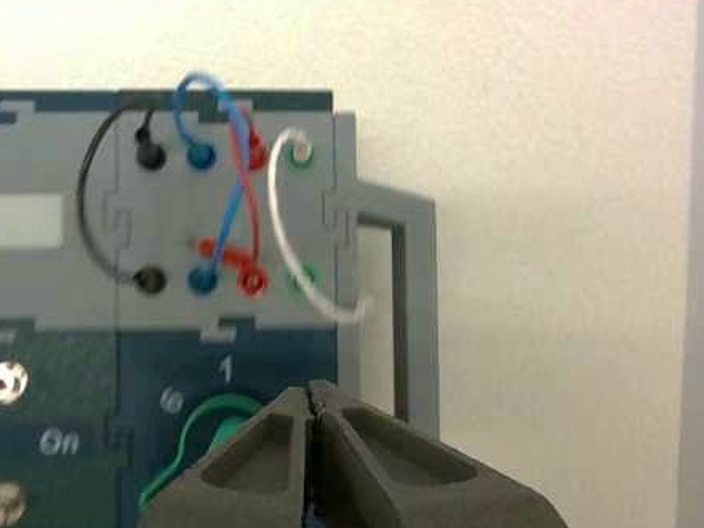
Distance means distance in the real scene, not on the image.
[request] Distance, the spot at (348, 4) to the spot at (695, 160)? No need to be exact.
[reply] 23 centimeters
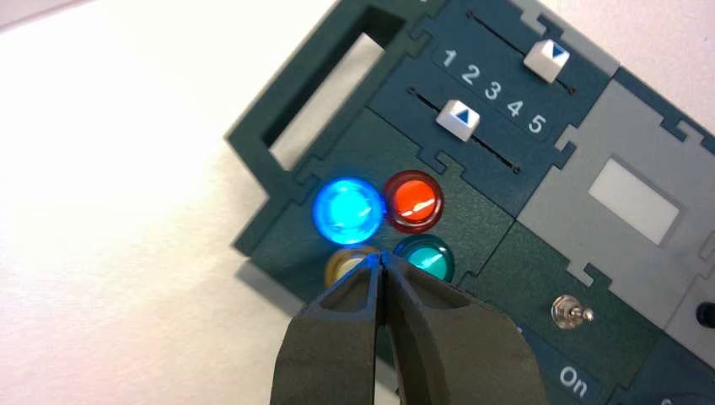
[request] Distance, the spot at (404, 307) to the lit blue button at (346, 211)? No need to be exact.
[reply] 9 centimeters
